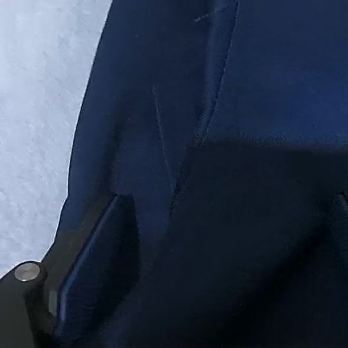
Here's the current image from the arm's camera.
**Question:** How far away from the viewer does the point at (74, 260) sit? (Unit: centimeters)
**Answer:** 8.5 centimeters

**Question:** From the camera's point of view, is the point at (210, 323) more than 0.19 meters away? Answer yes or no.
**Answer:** no

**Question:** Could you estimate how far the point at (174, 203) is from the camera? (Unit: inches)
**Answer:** 4.3 inches

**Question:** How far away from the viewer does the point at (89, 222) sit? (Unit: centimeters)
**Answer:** 10.0 centimeters

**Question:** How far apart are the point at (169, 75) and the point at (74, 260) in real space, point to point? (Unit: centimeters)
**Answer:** 7.2 centimeters

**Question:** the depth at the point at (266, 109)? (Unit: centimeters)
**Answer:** 11.7 centimeters

